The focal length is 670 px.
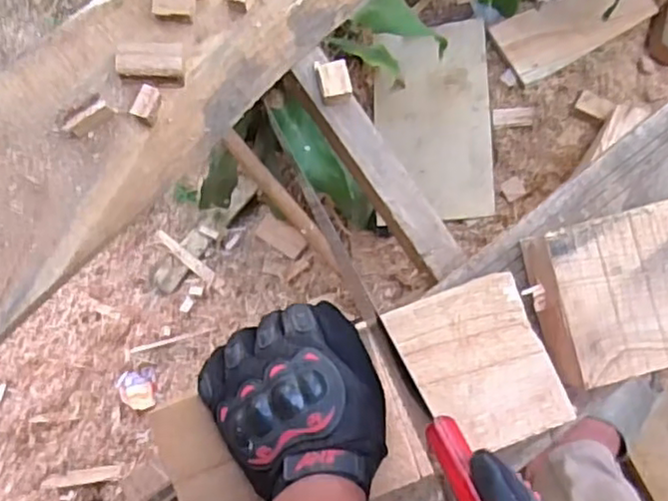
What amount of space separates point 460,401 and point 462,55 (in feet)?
3.215

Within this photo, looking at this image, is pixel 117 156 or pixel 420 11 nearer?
pixel 117 156

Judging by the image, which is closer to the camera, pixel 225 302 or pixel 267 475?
pixel 267 475

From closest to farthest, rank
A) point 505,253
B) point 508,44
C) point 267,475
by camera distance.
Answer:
1. point 267,475
2. point 505,253
3. point 508,44

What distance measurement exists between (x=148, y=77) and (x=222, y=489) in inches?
13.29

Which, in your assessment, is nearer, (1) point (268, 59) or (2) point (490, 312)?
(2) point (490, 312)

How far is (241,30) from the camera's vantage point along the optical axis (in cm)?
58.3

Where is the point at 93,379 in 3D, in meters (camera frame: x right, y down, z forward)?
(-0.472, 0.254, 1.307)

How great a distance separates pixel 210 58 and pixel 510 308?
324mm

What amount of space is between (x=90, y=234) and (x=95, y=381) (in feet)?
2.736

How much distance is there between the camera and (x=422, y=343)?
0.492m

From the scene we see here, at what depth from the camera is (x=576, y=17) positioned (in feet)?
4.356

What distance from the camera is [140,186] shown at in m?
0.570

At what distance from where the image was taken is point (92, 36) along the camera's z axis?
22.84 inches

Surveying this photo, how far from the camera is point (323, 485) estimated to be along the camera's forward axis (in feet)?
1.324

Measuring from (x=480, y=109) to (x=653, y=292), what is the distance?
2.767 ft

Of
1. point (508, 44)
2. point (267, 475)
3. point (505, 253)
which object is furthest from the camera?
point (508, 44)

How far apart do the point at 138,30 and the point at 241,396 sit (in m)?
0.335

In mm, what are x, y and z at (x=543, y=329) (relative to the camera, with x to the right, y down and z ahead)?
(165, 63, 531)

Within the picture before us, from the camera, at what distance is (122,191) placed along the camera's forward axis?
1.855 ft

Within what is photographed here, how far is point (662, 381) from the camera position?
1.177m

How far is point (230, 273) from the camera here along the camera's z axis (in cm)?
140.9

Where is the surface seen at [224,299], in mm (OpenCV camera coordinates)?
(-227, 102, 1381)
